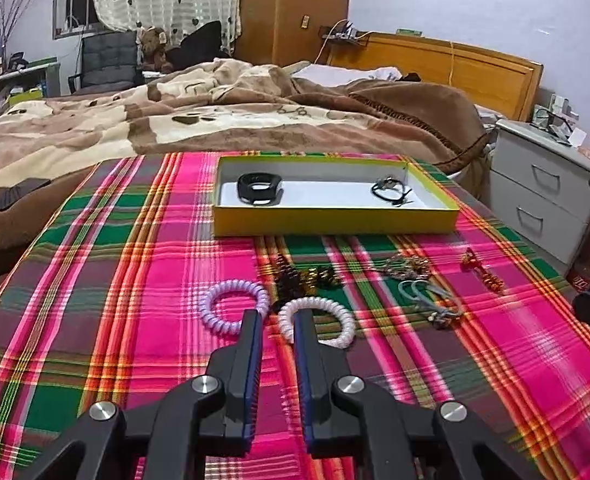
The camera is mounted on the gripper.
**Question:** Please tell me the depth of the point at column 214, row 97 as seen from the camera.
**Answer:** Approximately 114.3 centimetres.

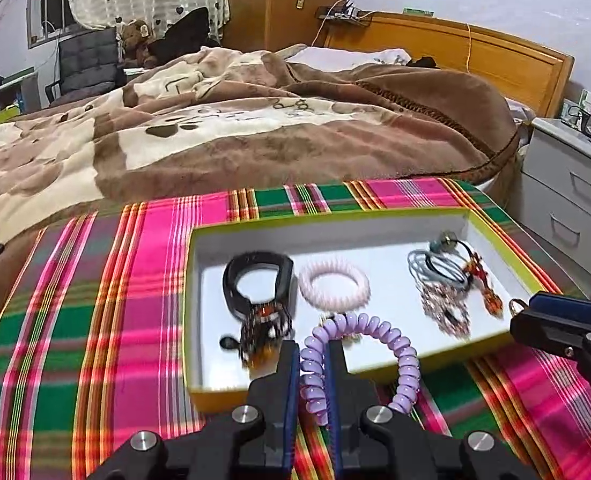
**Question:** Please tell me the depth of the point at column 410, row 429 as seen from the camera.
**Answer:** Approximately 6.7 centimetres.

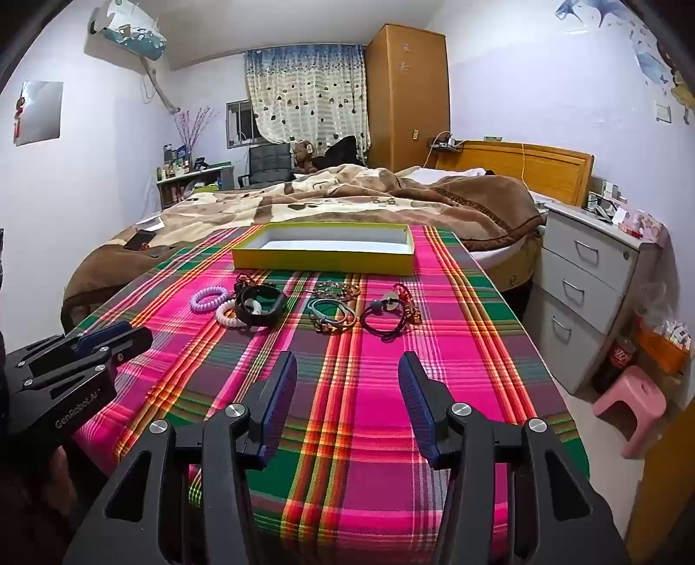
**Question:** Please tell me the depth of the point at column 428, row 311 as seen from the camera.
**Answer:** Approximately 29.1 centimetres.

